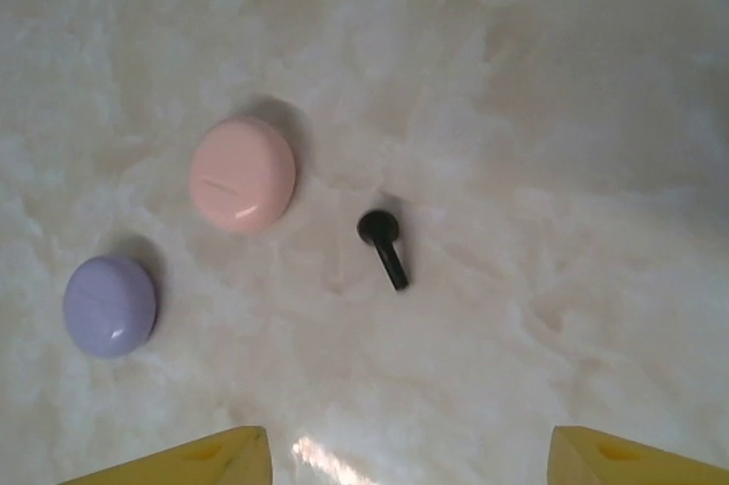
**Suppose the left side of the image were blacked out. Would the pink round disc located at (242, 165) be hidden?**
yes

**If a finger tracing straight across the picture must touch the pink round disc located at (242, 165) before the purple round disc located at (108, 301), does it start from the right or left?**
right

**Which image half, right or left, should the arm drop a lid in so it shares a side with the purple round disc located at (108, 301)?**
left

